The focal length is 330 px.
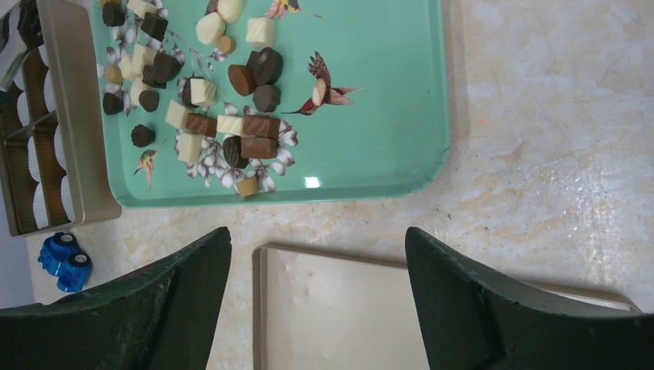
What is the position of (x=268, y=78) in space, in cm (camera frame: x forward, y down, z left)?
(32.1, -10.5, 5.6)

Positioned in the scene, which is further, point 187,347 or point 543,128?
point 543,128

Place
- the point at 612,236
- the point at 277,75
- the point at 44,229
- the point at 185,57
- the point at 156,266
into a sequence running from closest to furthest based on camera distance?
1. the point at 156,266
2. the point at 612,236
3. the point at 277,75
4. the point at 185,57
5. the point at 44,229

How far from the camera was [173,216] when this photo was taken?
1.410ft

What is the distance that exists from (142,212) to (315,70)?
12.55 inches

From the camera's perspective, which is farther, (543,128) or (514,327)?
(543,128)

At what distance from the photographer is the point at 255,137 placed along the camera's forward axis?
34.1cm

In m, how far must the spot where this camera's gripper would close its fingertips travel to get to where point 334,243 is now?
0.179

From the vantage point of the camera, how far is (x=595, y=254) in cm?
23.0

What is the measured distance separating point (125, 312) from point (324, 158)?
0.849 ft

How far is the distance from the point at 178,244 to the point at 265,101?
0.231m

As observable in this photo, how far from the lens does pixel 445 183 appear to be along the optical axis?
0.897 feet

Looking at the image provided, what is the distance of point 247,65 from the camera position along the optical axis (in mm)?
342

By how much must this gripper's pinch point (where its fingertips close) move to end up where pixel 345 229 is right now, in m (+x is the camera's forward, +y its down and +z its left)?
(0.169, 0.020, -0.021)

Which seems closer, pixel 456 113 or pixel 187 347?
pixel 187 347

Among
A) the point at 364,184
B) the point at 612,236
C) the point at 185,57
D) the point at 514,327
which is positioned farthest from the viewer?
the point at 185,57

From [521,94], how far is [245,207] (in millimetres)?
283

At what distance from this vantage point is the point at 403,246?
0.293 m

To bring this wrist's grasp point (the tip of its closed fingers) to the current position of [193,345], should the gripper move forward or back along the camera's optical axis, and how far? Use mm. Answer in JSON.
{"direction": "back", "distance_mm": 45}

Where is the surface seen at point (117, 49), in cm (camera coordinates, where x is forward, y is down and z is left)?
(45.2, -18.9, 28.7)

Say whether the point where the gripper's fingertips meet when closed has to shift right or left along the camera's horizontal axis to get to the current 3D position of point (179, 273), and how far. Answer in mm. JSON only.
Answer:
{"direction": "left", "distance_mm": 38}

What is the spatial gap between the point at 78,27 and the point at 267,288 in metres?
0.453

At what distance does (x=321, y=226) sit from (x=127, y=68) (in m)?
0.324

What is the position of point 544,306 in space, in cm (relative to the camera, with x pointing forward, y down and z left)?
(6.5, 2.4, -4.3)

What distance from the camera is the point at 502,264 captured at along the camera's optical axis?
0.258 metres

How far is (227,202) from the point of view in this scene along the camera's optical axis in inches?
14.54

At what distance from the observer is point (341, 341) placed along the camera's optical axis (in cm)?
32.8
